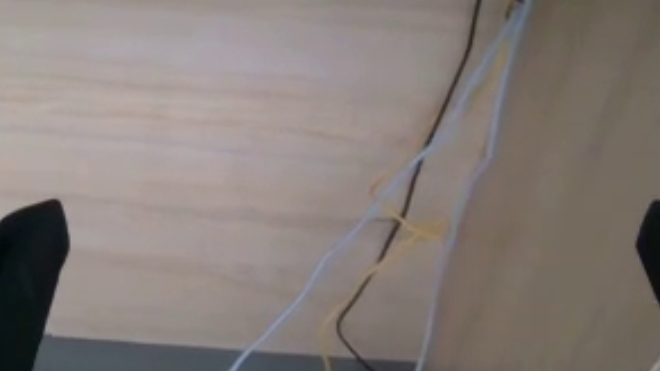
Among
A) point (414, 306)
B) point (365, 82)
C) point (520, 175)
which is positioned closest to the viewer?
point (520, 175)

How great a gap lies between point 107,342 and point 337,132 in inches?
22.71

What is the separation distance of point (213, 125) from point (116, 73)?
0.132m

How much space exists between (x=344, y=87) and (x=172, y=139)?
23.4 cm

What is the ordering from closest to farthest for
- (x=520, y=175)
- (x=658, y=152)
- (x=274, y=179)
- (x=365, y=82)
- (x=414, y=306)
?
1. (x=658, y=152)
2. (x=520, y=175)
3. (x=365, y=82)
4. (x=274, y=179)
5. (x=414, y=306)

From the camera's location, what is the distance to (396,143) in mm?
956

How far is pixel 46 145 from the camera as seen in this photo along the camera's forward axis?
981mm

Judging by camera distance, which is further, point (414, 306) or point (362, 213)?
point (414, 306)

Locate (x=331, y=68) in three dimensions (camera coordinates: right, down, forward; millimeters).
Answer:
(2, -133, 893)

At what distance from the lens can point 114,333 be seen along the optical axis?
1235 mm

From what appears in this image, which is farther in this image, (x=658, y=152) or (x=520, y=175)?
(x=520, y=175)

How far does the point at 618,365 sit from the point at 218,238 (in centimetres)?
66.6

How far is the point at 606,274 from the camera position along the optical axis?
564 mm

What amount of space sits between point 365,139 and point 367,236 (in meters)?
0.166

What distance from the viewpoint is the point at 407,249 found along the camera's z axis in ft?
3.498

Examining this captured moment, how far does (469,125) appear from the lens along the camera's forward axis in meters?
0.918

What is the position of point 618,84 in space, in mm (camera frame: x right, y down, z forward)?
(221, -75, 593)

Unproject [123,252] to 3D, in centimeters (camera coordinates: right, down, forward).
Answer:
(-30.6, 10.1, 110.4)

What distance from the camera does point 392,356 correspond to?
1234 millimetres

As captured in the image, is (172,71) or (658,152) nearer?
(658,152)

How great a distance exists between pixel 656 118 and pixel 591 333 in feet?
0.551

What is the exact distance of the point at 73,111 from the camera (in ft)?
3.100

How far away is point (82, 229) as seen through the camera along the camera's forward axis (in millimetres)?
1087
